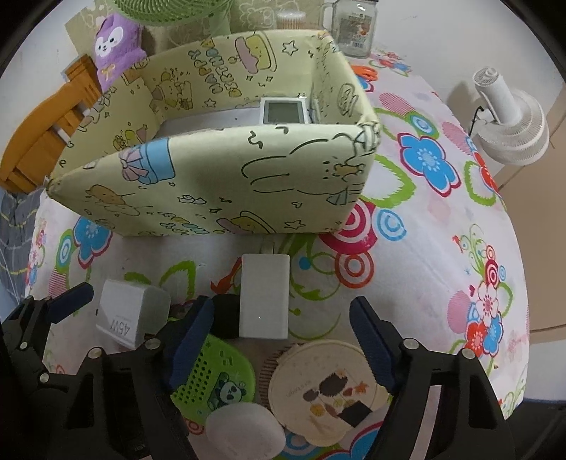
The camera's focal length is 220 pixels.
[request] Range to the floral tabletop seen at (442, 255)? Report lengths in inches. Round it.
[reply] 6 inches, roughly.
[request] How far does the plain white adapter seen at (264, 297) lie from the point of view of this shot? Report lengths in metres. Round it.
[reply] 0.11 metres or so.
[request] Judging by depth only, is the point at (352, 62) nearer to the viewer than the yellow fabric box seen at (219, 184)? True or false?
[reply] false
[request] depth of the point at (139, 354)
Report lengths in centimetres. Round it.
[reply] Close to 6 centimetres.
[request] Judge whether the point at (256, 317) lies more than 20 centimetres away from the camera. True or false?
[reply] false
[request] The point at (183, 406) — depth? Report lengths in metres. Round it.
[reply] About 0.11 metres.
